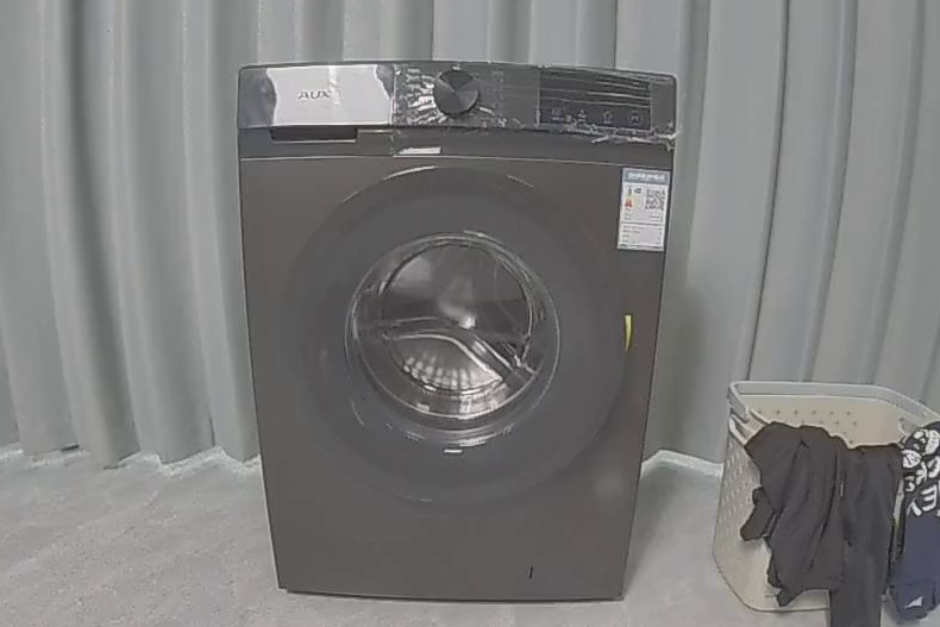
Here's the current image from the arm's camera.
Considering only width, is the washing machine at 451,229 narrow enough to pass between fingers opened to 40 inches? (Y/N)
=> Y
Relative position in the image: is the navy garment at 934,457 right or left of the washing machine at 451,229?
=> right
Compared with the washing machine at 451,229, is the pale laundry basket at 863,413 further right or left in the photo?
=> right
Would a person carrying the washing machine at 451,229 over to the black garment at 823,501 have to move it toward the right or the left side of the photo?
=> right
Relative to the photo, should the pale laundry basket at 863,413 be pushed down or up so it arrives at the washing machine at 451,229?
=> up
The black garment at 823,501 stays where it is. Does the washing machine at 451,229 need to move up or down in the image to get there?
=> down
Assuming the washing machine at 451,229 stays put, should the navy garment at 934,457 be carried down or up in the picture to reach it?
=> up
